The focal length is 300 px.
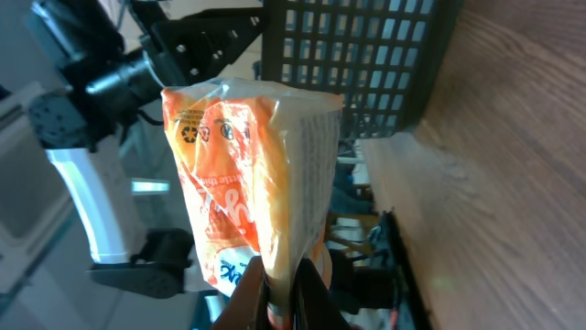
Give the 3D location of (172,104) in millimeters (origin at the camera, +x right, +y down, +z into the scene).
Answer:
(-36, -18, 89)

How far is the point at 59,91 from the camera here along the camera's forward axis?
1.057 ft

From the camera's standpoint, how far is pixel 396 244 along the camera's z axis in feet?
1.789

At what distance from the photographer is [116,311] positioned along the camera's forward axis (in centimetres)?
354.5

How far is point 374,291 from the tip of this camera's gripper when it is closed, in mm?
453

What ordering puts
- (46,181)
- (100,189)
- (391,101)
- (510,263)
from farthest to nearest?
(46,181)
(391,101)
(100,189)
(510,263)

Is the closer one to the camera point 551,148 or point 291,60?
point 551,148

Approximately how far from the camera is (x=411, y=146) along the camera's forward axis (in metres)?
0.534

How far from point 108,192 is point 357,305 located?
414mm

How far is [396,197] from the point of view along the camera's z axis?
581 millimetres

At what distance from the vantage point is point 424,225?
1.536 feet

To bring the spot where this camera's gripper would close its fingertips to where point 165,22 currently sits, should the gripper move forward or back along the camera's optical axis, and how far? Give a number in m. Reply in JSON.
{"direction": "forward", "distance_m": 0.175}

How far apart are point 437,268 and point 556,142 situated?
239 mm

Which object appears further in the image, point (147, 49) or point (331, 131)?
point (147, 49)

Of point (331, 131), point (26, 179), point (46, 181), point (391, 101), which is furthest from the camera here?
point (46, 181)

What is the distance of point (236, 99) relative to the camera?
7.9 centimetres

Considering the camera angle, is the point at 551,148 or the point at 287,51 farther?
the point at 287,51

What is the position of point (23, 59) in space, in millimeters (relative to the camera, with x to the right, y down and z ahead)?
(-2560, -1002, 2824)

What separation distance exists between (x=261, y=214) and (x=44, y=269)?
377.6 centimetres

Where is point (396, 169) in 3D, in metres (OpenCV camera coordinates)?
(0.212, 0.011, 0.597)

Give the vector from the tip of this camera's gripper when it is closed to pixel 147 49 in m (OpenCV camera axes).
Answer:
(-0.137, -0.145, 0.190)

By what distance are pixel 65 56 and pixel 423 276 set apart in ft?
1.807

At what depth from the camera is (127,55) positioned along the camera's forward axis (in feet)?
1.038

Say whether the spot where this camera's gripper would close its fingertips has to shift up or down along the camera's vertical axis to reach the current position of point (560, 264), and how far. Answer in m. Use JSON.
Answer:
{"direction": "down", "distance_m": 0.048}

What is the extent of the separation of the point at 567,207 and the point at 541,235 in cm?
3.5

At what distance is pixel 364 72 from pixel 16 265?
3471mm

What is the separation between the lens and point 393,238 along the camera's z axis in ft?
1.811
